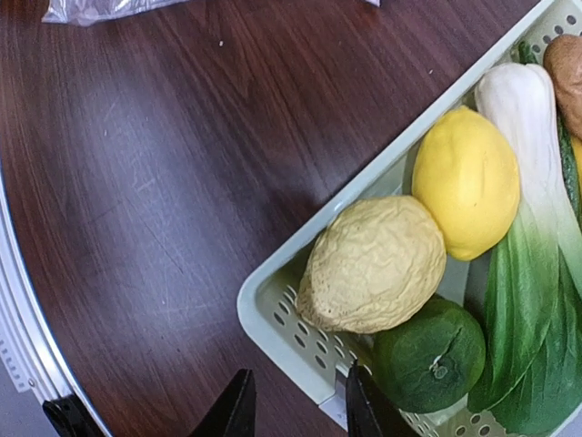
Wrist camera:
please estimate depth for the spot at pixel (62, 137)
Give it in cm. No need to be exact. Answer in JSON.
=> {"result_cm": 22}
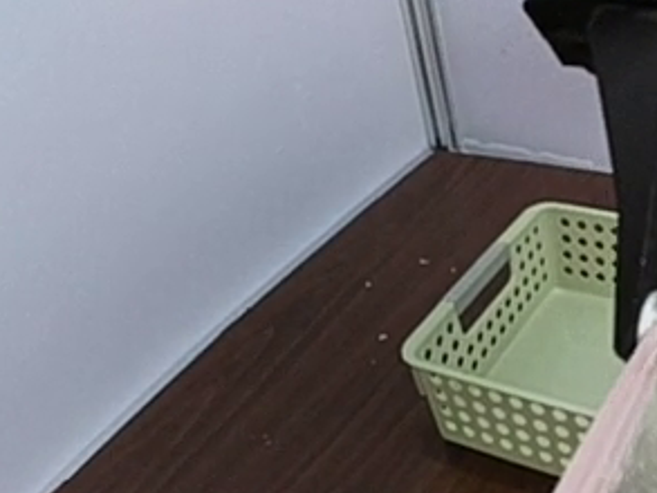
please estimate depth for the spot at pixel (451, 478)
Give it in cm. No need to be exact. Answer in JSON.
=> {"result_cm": 49}
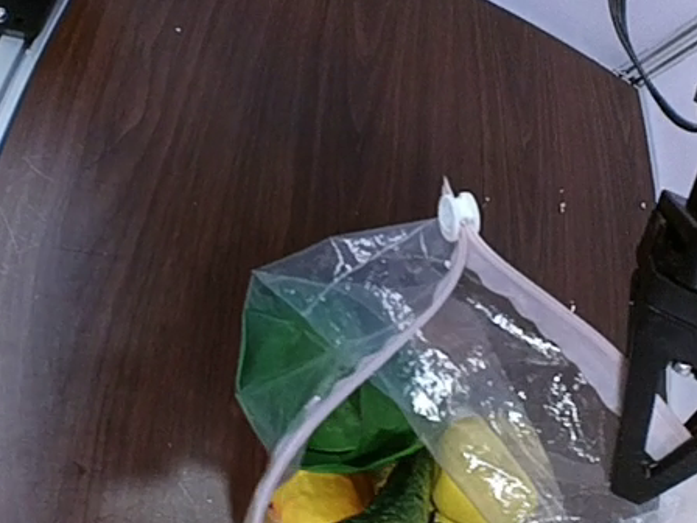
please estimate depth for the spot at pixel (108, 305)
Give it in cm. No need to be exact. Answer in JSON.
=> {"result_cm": 33}
